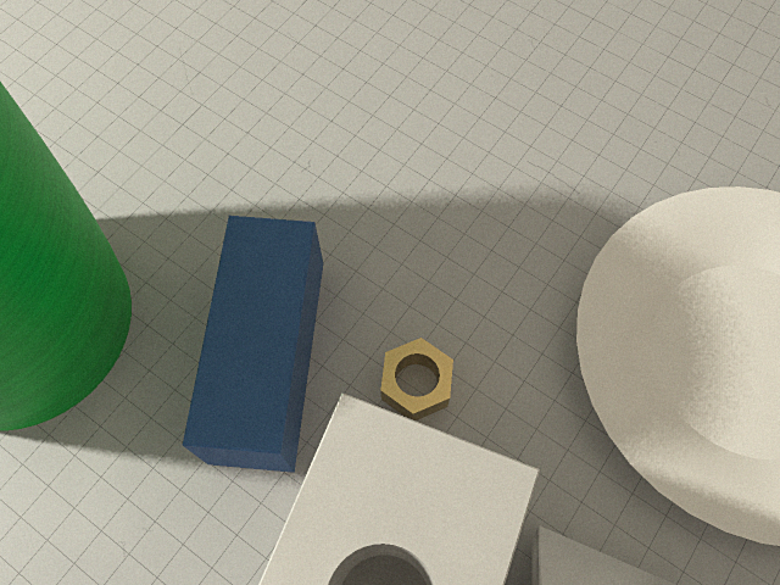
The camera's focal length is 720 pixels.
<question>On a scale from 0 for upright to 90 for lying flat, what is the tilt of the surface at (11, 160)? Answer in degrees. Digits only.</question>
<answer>0</answer>
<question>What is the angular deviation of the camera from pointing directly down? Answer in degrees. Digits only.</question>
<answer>23</answer>
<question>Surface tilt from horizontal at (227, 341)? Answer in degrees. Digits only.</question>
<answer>0</answer>
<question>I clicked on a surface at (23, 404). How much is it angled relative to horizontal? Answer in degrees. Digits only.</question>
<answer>86</answer>
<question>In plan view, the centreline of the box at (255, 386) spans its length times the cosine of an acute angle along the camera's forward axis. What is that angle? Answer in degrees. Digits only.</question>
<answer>6</answer>
